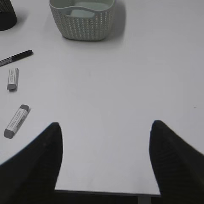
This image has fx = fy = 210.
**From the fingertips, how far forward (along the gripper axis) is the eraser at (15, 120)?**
22.8 cm.

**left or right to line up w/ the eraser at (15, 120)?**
Left.

